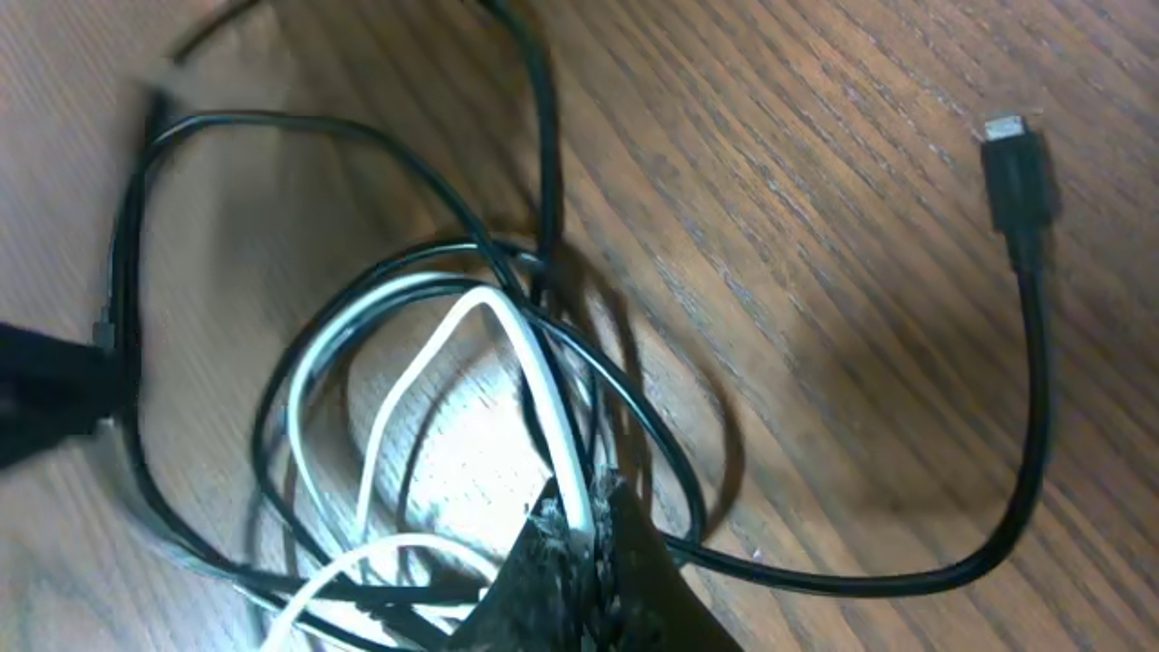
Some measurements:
> So how far away from us is the black plug at pixel (1016,156) in this picture?
approx. 5.4 inches
> The length of the black plug at pixel (1016,156) is what?
approx. 1.5 inches
